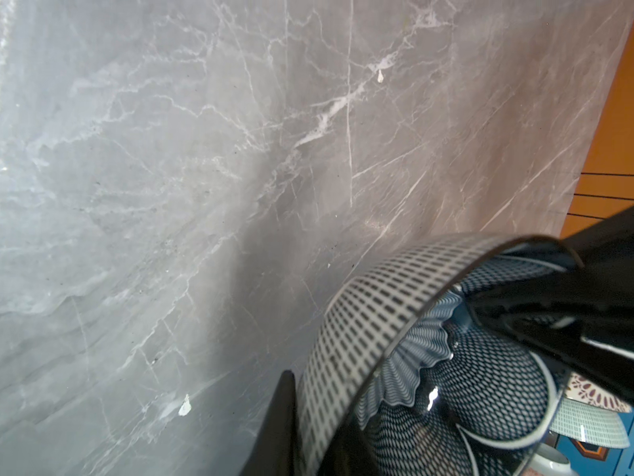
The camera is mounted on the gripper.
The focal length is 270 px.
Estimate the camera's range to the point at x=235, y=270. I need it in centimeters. Around 16.7cm.
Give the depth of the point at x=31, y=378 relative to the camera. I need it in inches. Around 4.9in.
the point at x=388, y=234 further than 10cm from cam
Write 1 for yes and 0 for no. 1
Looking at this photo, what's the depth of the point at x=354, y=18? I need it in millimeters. Around 174mm.
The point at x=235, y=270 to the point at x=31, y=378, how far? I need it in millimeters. Around 103mm.
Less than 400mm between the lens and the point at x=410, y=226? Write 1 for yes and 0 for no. 1
